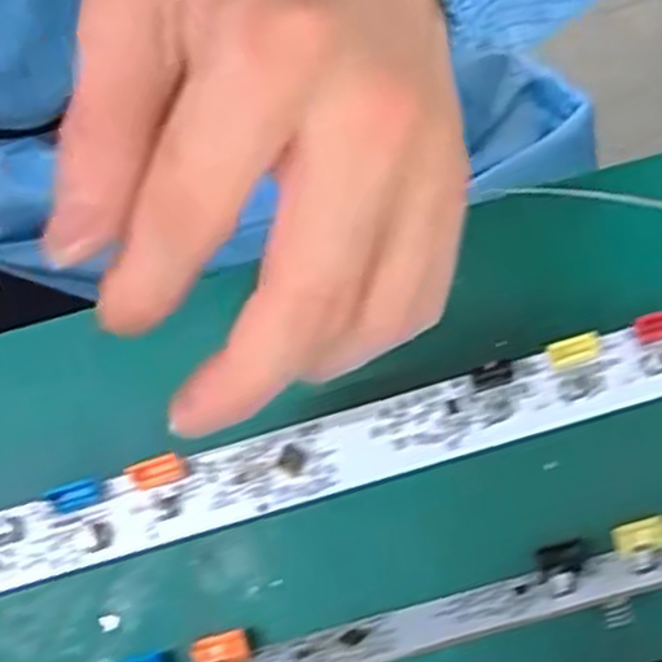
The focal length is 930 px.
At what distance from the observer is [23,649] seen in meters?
0.264

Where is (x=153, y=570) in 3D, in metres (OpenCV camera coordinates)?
(-0.048, 0.067, 0.264)

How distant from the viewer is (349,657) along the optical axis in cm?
23.7

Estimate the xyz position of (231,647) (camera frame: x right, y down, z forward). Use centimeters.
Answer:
(-2.6, 8.5, 24.8)

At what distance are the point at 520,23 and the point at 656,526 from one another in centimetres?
14.4

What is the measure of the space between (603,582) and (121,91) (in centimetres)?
16.6

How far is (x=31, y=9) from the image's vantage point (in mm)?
301

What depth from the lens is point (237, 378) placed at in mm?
205

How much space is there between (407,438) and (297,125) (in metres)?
0.095

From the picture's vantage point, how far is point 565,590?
234 millimetres

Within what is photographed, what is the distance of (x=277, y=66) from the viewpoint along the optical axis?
0.605 feet

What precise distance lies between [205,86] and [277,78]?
0.015m

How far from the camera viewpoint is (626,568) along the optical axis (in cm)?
23.4

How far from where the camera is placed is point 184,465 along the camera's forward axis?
25.8cm

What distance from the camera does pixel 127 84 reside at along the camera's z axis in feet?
0.686

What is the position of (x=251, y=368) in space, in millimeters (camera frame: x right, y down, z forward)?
(-16, 9, 203)

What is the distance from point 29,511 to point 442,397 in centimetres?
11.6
